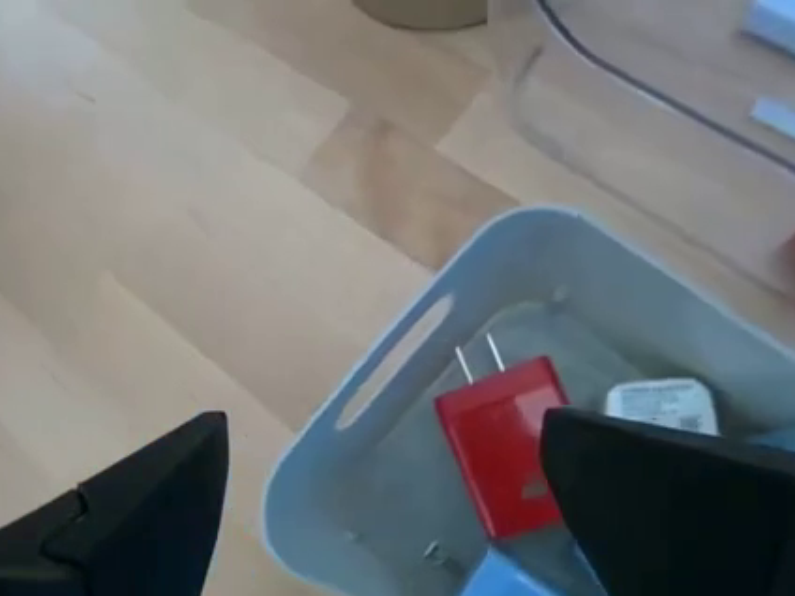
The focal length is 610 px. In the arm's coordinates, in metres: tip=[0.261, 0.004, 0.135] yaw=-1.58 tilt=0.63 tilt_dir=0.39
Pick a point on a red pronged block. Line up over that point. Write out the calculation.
Red pronged block: at (505, 447)
Where the gripper would land: (454, 456)
Error right in the picture ≈ 0.018 m
Error up in the picture ≈ 0.003 m
Picture right, in the arm's axes = (cos(yaw), sin(yaw)) = (cos(-1.58), sin(-1.58)) = (-0.009, -1.000)
Picture up, in the arm's axes = (-sin(yaw), cos(yaw)) = (1.000, -0.009)
Move = error right × picture right + error up × picture up = 0.018 × (-0.009, -1.000) + 0.003 × (1.000, -0.009) = (0.003, -0.018) m
New position = tip + move = (0.261, 0.004) + (0.003, -0.018) = (0.264, -0.014) m
Distance to move = √(0.003² + (-0.018)²) = 0.018 m
Already lined up (within 0.02 m)? 0.018 < 0.02, so yes
